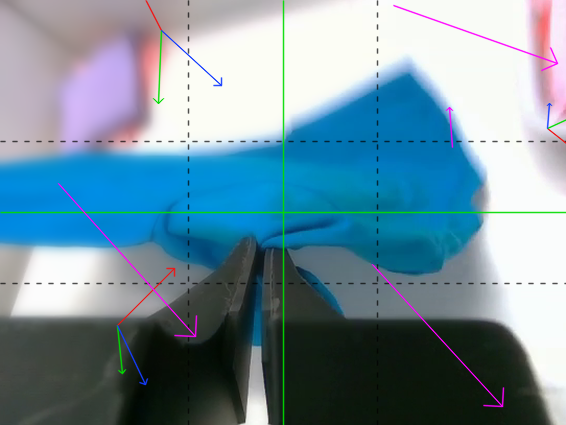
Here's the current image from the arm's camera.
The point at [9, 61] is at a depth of 32.4 in.
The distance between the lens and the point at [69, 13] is 31.9 in.
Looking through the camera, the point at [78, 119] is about 32.7 in away.
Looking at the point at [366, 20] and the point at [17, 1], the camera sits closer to the point at [366, 20].
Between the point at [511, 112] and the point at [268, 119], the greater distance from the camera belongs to the point at [268, 119].
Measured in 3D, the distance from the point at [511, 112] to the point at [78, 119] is 30.7 in.
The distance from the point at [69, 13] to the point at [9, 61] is 6.3 in.
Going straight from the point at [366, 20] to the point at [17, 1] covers 27.4 in.
